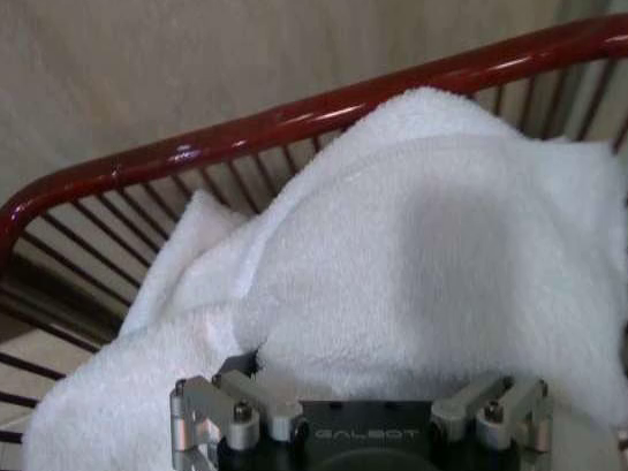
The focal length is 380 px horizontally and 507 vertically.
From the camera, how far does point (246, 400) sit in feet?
0.470

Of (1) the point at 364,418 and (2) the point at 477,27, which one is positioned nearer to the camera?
(1) the point at 364,418

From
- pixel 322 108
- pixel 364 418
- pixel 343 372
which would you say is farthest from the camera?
pixel 322 108

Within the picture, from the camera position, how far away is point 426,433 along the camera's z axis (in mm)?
125

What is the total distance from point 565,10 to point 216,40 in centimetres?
26.2

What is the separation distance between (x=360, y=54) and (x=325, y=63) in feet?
0.087

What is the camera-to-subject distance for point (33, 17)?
228mm

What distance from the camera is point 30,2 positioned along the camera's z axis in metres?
0.222

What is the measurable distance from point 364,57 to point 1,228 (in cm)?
25.3

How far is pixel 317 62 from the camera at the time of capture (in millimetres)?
277

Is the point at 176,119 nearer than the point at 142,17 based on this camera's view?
No

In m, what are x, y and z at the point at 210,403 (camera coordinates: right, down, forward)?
(-0.038, 0.046, 0.139)

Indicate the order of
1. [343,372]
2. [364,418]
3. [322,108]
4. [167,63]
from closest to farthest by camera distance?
[364,418] → [343,372] → [322,108] → [167,63]

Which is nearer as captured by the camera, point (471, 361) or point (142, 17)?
point (471, 361)

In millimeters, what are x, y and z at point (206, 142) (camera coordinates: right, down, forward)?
(-64, -43, 230)

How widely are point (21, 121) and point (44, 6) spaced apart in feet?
0.270

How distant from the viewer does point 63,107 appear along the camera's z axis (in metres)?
0.273

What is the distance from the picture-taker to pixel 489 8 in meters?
0.266

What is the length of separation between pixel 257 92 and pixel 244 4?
5.6 centimetres

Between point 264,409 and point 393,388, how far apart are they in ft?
0.186

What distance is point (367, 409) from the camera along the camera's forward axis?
0.138m

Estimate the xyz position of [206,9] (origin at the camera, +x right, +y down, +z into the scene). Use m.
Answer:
(-0.067, -0.107, 0.239)

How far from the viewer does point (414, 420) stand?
5.15 inches
